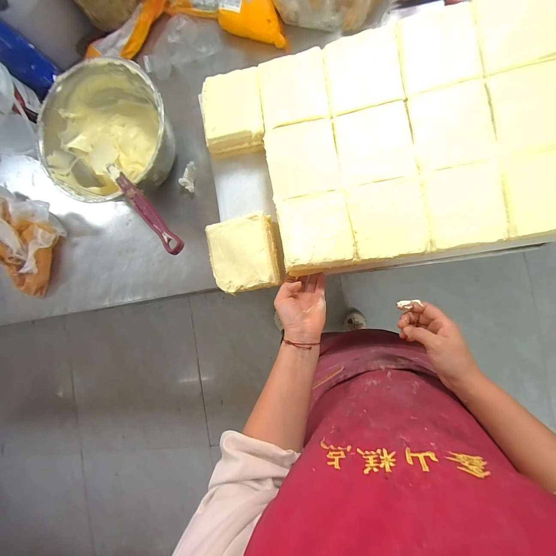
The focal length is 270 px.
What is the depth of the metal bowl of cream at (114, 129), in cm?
55.1
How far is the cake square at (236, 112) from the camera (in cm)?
49.6
